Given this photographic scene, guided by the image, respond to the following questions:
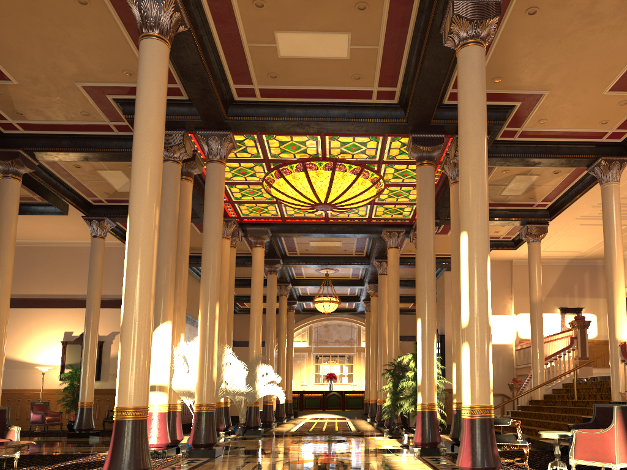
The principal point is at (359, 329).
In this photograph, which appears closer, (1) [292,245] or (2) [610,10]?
(2) [610,10]

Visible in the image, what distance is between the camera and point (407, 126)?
9680 mm

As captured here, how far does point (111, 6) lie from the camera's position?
7074 millimetres

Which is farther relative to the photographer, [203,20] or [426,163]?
[426,163]

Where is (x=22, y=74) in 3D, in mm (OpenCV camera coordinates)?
(-5421, -4115, 8572)

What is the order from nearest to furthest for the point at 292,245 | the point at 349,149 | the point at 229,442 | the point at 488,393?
the point at 488,393
the point at 349,149
the point at 229,442
the point at 292,245

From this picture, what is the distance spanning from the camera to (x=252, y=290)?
15.3 meters

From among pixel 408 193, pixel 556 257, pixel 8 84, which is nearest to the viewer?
pixel 8 84

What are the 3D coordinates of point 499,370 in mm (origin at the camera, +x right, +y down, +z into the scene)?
(5553, 1560, 20371)

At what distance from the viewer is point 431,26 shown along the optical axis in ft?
23.4

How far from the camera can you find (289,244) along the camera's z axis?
59.5 ft

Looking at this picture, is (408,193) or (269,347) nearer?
(408,193)

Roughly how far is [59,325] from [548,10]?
16.7 metres

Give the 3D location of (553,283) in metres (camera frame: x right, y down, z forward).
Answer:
(7.65, -1.81, 20.65)

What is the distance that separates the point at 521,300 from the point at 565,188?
302 inches

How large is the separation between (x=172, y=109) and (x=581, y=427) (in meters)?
8.59

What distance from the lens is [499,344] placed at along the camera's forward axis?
2050 centimetres

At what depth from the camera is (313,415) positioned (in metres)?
27.1

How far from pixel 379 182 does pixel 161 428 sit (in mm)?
7256

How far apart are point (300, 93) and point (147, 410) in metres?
6.02

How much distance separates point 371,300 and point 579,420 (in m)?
13.4

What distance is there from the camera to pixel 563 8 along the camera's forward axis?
7.16 meters

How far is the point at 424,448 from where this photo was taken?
9.19m
